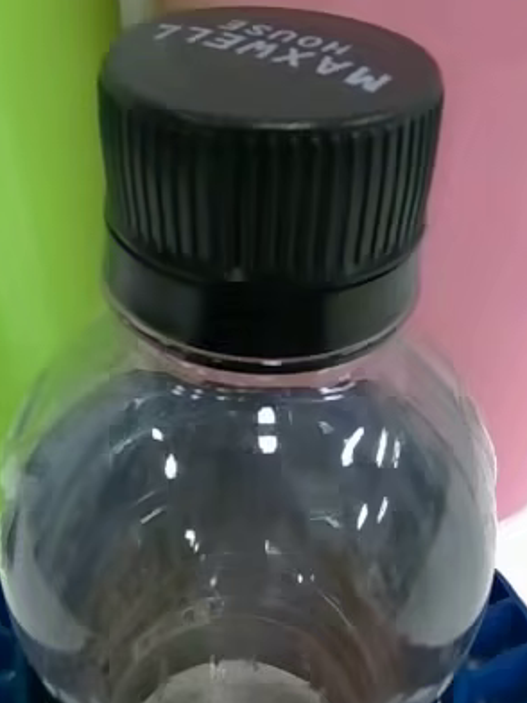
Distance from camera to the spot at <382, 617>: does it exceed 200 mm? no
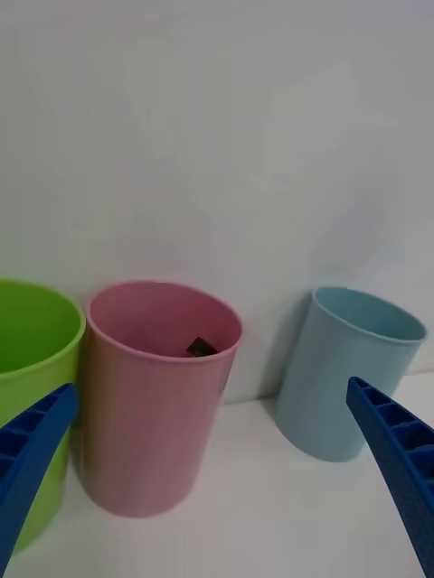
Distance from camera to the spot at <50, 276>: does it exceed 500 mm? no
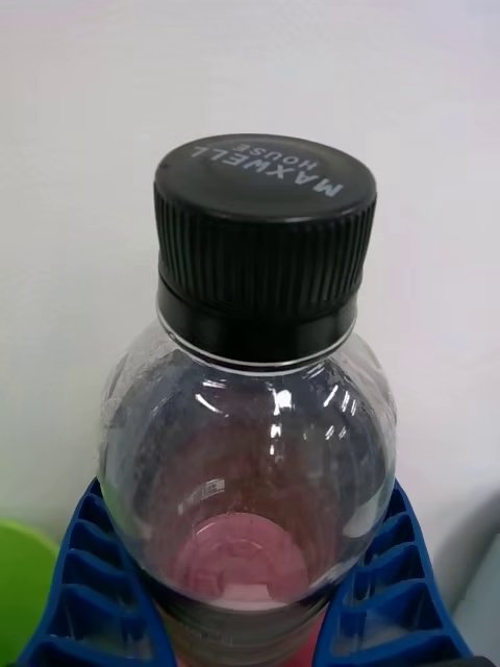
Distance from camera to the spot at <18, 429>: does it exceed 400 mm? no
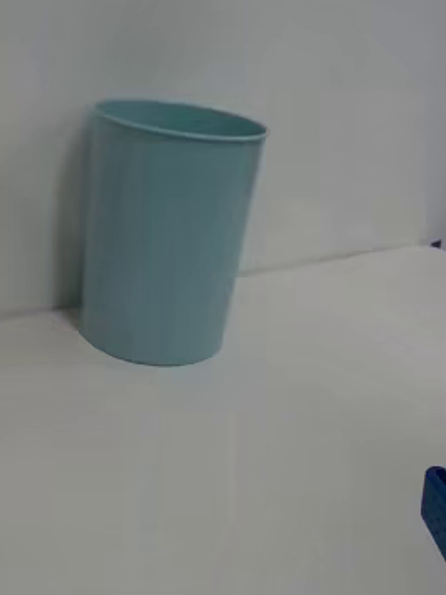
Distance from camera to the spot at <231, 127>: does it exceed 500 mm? yes
